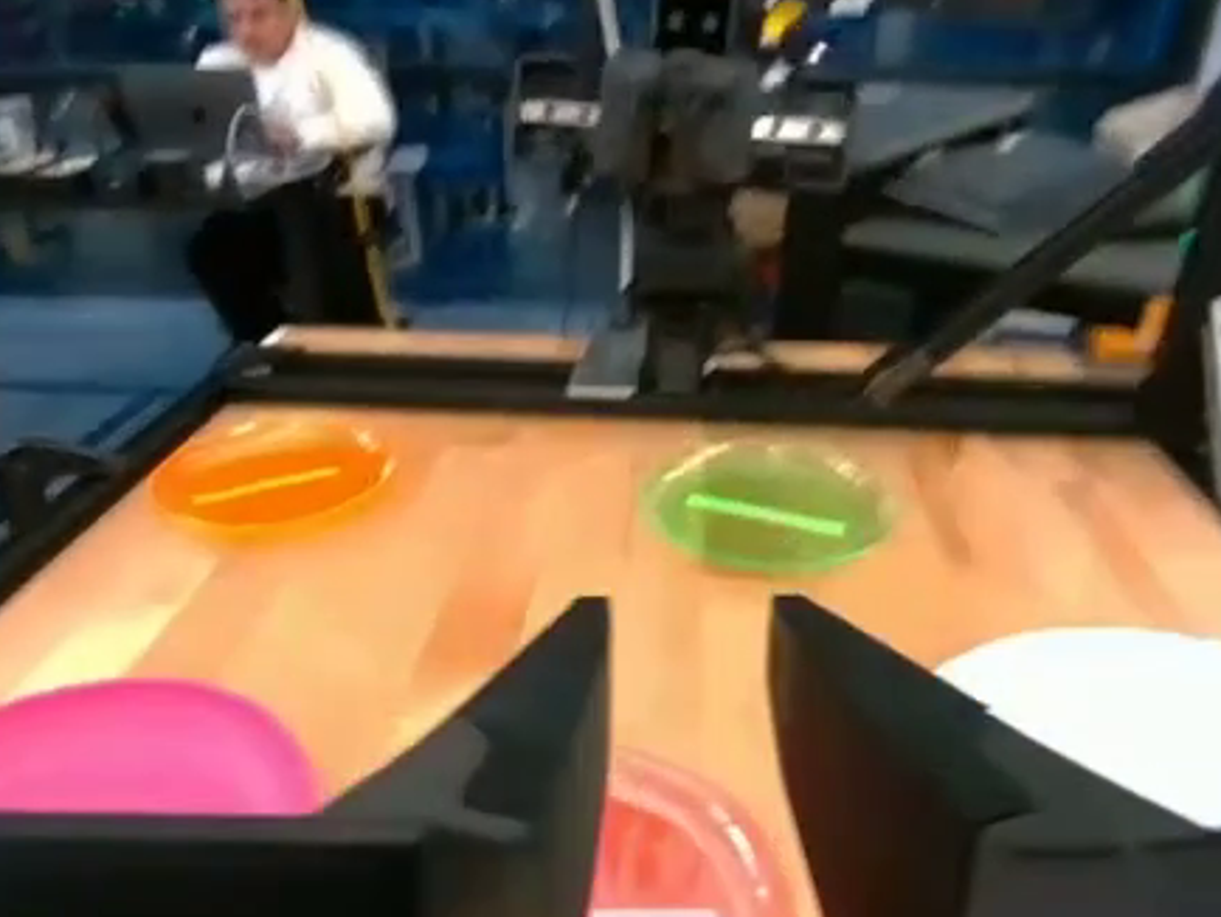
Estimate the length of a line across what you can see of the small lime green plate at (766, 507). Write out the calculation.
True span ≈ 15.4 cm
Edges: (648, 510), (890, 510)
Span in the image = 890 − 648 = 242 px
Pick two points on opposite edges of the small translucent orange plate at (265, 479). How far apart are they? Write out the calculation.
True span ≈ 15.7 cm
Edges: (153, 481), (386, 481)
Span in the image = 386 − 153 = 233 px
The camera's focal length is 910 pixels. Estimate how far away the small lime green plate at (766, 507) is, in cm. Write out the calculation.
Distance from the camera = focal length × true span ÷ span in the image = 910 × 15.4 ÷ 242 = 57.9 cm
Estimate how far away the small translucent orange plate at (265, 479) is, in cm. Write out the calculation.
Distance from the camera = focal length × true span ÷ span in the image = 910 × 15.7 ÷ 233 = 61.3 cm
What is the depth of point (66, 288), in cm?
341.6
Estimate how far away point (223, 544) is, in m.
0.548
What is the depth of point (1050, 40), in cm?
316.0
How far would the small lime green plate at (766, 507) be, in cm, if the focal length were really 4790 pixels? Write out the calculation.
Distance from the camera = focal length × true span ÷ span in the image = 4790 × 15.4 ÷ 242 = 304.8 cm
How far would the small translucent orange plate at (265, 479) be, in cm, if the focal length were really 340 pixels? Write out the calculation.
Distance from the camera = focal length × true span ÷ span in the image = 340 × 15.7 ÷ 233 = 22.9 cm
